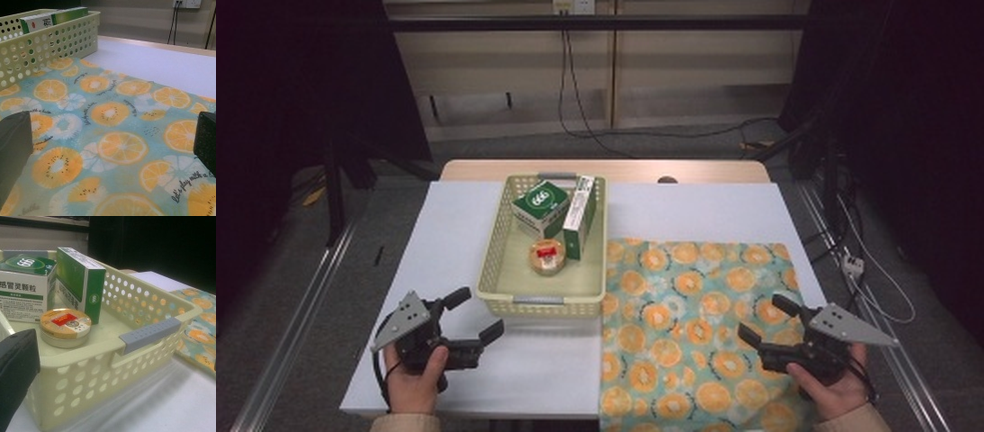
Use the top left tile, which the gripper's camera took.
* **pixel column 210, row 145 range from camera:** 8.5 cm.
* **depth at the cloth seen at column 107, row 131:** 22.2 cm.
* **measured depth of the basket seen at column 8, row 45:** 27.3 cm.
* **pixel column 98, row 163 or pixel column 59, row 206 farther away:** Pixel column 98, row 163.
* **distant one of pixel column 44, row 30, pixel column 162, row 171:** Pixel column 44, row 30.
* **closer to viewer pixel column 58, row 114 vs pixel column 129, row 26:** Pixel column 58, row 114.
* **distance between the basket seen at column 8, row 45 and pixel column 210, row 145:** 28.6 cm.
